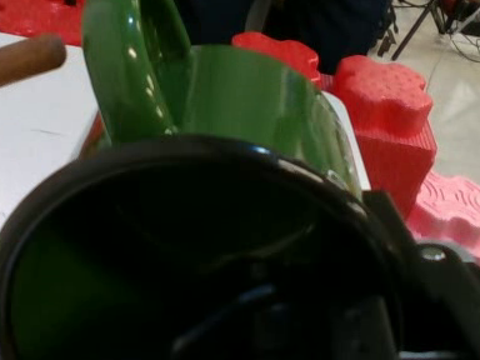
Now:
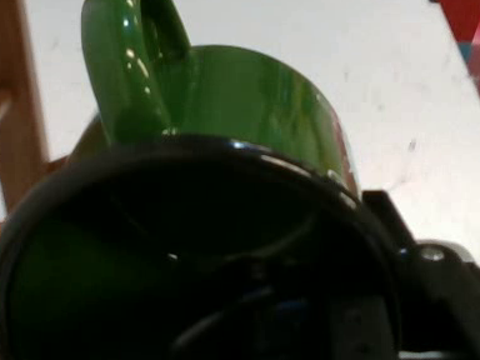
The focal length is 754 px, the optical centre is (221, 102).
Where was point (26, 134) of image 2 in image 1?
out of view
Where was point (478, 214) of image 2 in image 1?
out of view
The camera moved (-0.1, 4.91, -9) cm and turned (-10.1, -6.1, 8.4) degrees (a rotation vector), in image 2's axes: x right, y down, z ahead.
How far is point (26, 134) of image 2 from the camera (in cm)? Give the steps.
Same point in image 1: out of view, so can't triangulate
Estimated depth ≈ 34.5 cm
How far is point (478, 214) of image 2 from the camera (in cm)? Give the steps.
Same point in image 1: out of view, so can't triangulate
Estimated depth ≈ 54.9 cm
